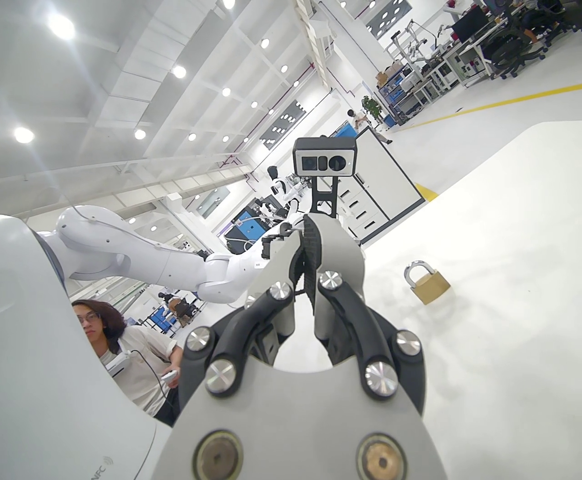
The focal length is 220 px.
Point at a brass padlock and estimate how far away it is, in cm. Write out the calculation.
Location: (433, 284)
Edge pixels: (412, 291), (435, 270)
Apparent size = √((435 − 412)² + (291 − 270)²) = 31 px
Actual size ≈ 4.2 cm
Depth = focal length × actual size ÷ apparent size = 220 × 4.2 ÷ 31 = 29.8 cm
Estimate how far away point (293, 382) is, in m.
0.057
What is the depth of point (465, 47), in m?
3.558
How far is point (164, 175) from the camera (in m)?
5.139
